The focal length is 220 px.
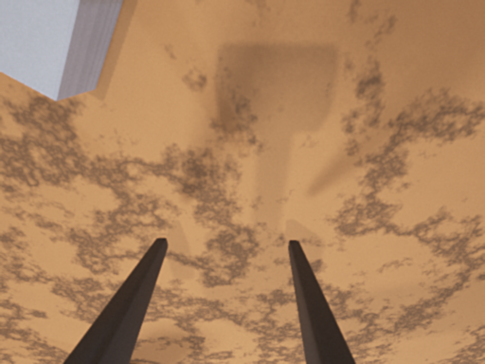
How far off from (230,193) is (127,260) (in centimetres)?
9.0

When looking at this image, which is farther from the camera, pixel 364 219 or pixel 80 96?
pixel 364 219

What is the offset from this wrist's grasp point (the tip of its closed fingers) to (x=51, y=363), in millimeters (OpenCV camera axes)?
(-194, 160, 118)

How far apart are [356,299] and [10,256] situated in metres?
0.255

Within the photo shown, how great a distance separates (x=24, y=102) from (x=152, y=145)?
0.054 m

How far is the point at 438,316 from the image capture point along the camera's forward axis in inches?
7.86

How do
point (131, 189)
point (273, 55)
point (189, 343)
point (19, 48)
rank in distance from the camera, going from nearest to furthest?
point (19, 48) → point (273, 55) → point (131, 189) → point (189, 343)

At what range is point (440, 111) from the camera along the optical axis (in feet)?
0.330

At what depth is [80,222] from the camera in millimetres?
130

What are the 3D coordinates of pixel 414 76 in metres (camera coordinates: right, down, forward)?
(0.073, -0.045, 0.092)

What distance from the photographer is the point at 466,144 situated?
11.0 cm

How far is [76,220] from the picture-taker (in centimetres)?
12.9

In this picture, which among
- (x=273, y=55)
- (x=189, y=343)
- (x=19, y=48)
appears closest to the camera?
(x=19, y=48)

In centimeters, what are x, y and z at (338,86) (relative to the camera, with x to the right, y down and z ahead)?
(4.1, -4.1, 9.4)

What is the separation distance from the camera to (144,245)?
141mm

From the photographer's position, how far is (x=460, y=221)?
138 mm

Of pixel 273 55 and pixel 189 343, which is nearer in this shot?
pixel 273 55

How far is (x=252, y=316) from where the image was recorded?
19.1cm

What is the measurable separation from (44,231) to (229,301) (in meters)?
0.137

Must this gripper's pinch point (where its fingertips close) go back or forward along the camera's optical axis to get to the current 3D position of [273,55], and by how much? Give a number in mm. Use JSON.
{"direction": "back", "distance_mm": 25}

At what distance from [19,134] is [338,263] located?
198 millimetres

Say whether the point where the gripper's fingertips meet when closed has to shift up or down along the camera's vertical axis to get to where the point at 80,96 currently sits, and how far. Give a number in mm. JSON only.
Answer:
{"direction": "up", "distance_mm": 68}

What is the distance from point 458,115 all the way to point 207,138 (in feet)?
0.386

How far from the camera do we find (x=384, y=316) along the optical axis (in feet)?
0.646

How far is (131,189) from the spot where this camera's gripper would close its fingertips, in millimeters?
60

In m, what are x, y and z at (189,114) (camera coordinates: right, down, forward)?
(-0.024, -0.031, 0.098)

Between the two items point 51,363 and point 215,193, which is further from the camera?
point 51,363
